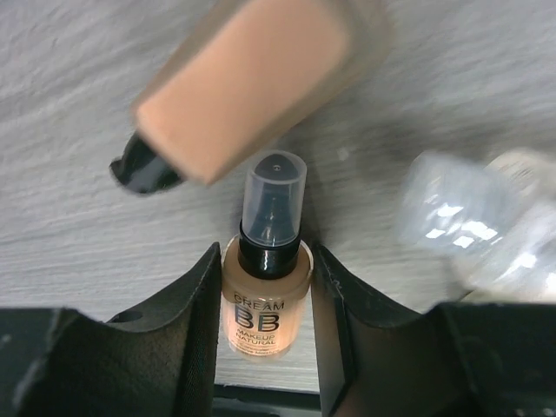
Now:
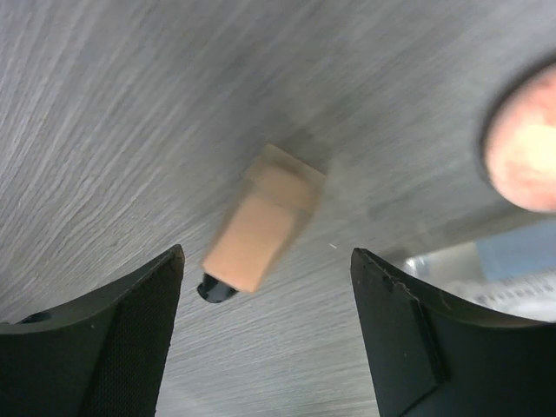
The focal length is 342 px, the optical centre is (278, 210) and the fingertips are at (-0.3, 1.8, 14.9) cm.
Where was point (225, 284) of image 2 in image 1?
[165, 161]
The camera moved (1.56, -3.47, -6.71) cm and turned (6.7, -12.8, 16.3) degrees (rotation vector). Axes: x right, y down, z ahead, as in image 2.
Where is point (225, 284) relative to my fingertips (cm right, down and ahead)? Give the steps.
Same point in image 1: (165, 161)
Lens distortion: small
Corrected for the turn = (165, 161) rotated by (-6.7, 12.8, -16.3) degrees = (242, 224)
Shift in y = 224 - 284 = -60 px
Pixels from centre = 224 - 210 = 14 px
Depth = (focal length · move down - pixels from centre · move ahead) / shift = (342 · (-3.47) - 14 · (-6.71)) / (-60) = (-1186.74 - (-93.94)) / (-60) = -1092.8 / (-60) = 18.2 cm
Right of the camera = (x - centre x) · depth / focal length = (225 - 278) · 18.2 / 342 = -2.8 cm
Down from the camera = (y - centre y) · depth / focal length = (284 - 210) · 18.2 / 342 = 3.9 cm
From the fingertips = (right, down, depth) - fingertips = (-2.8, 3.9, 18.2) - (-0.3, 1.8, 14.9) = (-2.5, 2.1, 3.3) cm
Between the fingers? no
